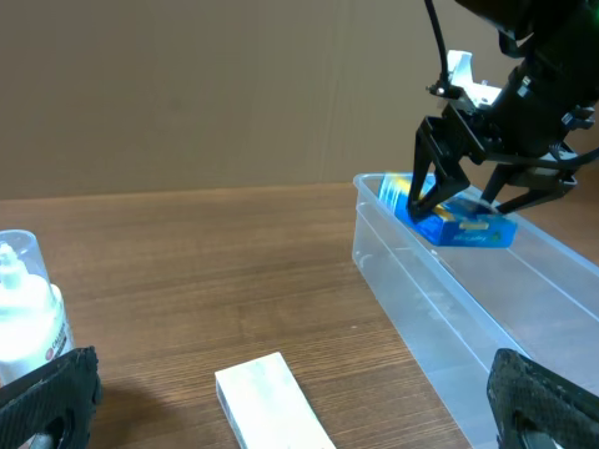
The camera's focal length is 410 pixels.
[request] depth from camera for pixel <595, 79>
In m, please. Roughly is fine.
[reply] The depth is 0.25 meters.
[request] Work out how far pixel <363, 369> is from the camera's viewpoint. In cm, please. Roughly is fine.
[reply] Somewhere near 33 centimeters.
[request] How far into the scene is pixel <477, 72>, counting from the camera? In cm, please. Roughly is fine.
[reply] The camera is 65 centimeters from pixel <477, 72>.
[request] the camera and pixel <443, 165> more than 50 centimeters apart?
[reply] no
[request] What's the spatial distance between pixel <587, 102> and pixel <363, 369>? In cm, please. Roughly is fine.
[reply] Around 25 centimeters, point to point.
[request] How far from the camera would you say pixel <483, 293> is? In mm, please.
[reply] Somewhere near 431 millimeters.
